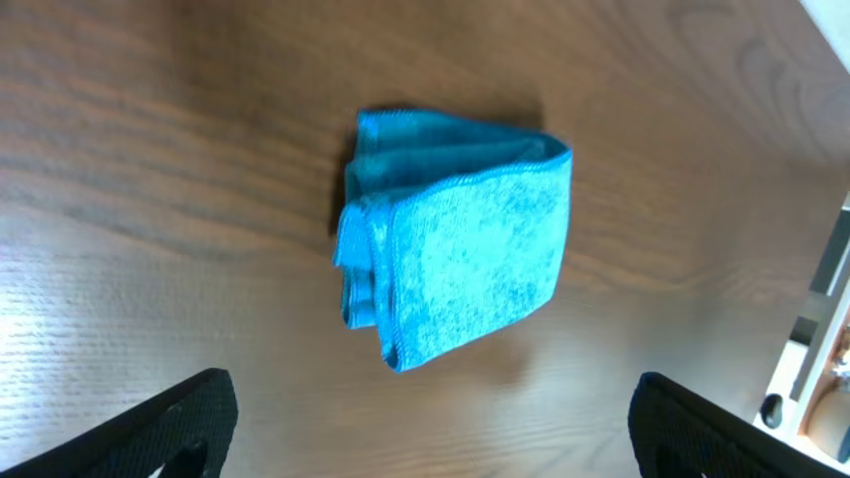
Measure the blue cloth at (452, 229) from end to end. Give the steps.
True size ≈ 14.6 cm
Endpoints: (435, 356), (467, 120)
Size in the image = √((467 - 435)² + (356 - 120)²) = 238 px
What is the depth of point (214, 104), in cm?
19.7
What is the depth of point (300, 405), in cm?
26.6
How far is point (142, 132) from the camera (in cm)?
18.5
